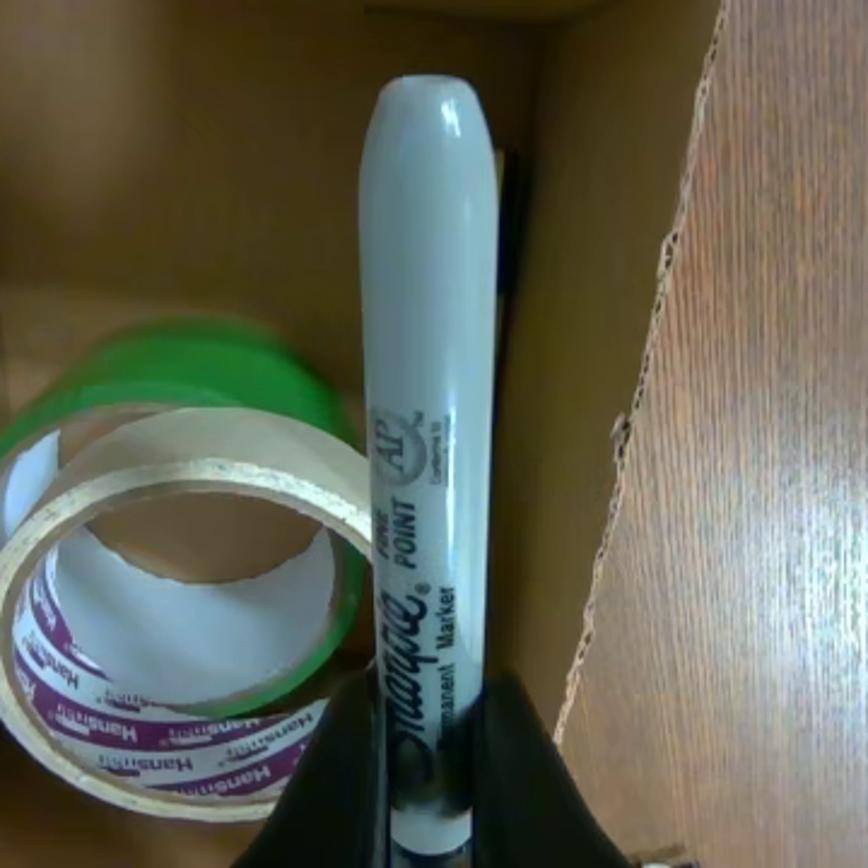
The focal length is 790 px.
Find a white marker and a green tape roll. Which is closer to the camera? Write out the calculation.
White marker: pixel (427, 160), depth ≈ 5.8 cm
Green tape roll: pixel (177, 362), depth ≈ 16.9 cm
Compare the depths: 5.8 < 16.9
Answer: white marker
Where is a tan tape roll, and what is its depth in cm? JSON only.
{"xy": [213, 449], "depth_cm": 14.5}
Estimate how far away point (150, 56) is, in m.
0.177
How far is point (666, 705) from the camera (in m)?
0.272
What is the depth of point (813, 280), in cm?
21.3
